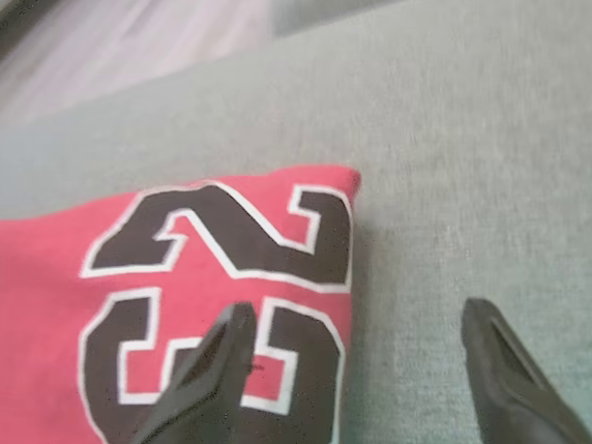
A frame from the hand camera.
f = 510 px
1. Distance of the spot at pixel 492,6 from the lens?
259 mm
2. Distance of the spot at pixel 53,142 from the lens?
393 mm
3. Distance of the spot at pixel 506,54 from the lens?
219 mm
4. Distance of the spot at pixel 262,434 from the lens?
108 mm
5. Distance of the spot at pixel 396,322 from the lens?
151 mm
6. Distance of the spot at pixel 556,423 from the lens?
67 mm
